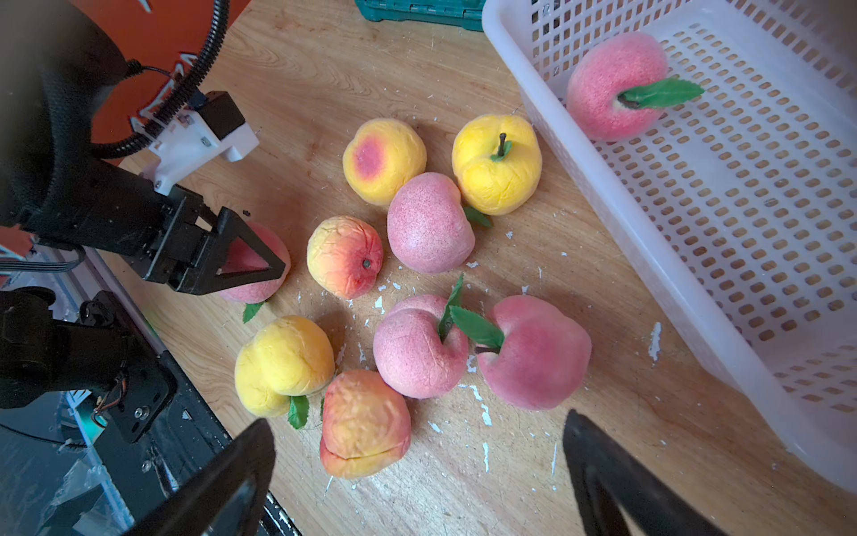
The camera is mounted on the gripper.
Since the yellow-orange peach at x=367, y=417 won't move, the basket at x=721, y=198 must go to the left in the image to meet it.
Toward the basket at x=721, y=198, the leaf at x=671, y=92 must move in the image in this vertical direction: down.
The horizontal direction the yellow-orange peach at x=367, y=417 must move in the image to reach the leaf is right.
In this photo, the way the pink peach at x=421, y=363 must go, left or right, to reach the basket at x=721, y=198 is right.
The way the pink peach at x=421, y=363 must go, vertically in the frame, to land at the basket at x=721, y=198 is up.
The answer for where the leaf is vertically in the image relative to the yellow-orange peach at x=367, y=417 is up.
